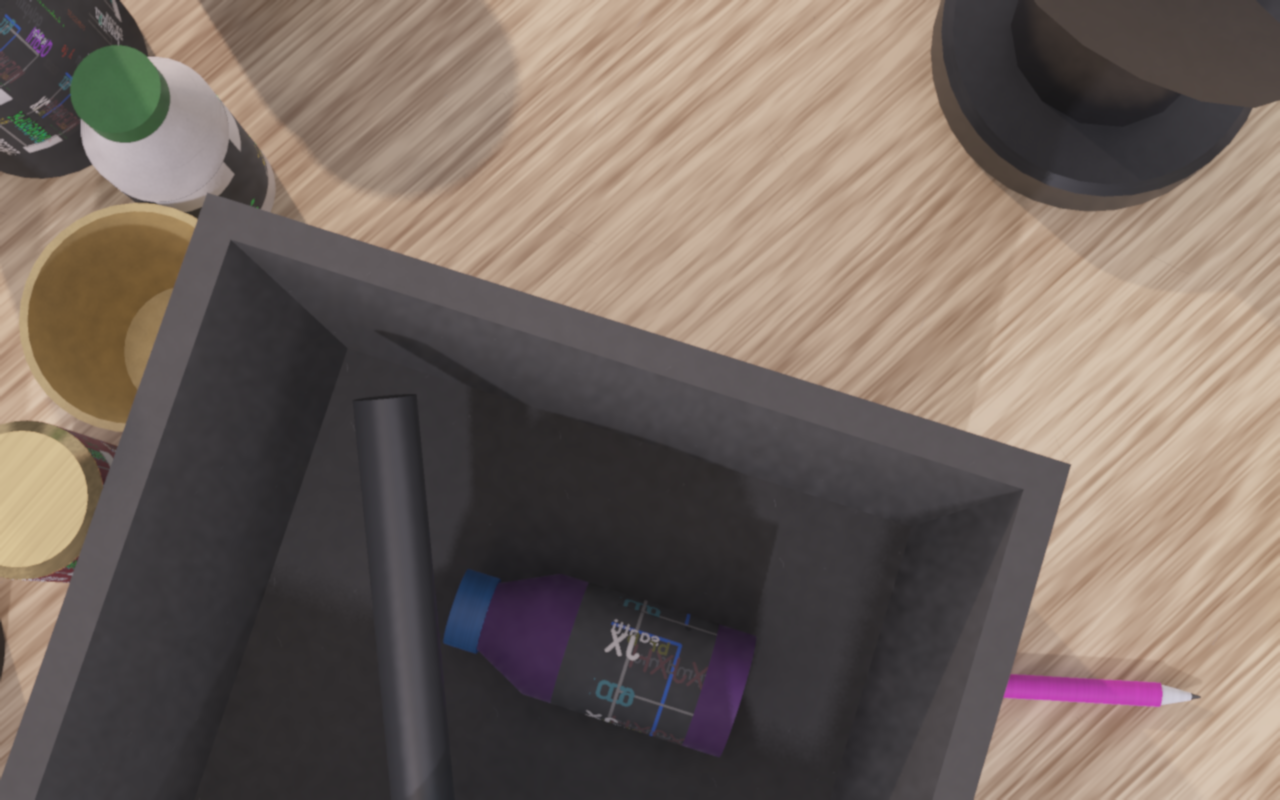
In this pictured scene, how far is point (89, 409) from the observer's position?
26.53 inches

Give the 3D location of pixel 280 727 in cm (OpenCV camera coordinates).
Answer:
(-14.2, 12.9, 73.2)

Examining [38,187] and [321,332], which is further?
[38,187]

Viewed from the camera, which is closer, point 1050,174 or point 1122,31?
point 1122,31

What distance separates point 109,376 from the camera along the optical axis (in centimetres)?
72.7

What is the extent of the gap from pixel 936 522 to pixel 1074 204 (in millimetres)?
157

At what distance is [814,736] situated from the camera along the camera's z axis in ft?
2.401

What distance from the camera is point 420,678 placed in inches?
24.75

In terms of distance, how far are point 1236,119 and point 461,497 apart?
341 millimetres

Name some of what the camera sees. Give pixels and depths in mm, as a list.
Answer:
- bottle [607,655]: 688 mm

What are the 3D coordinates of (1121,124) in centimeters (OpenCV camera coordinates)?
(18.8, -10.8, 72.5)

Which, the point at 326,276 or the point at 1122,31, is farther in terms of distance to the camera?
the point at 1122,31

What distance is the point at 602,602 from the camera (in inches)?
27.50

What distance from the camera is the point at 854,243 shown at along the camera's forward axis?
2.488 ft

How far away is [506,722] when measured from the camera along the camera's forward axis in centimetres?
73.3

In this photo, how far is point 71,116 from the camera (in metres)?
0.708

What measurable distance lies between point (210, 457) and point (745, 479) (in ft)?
0.777

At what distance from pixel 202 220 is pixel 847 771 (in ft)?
1.078
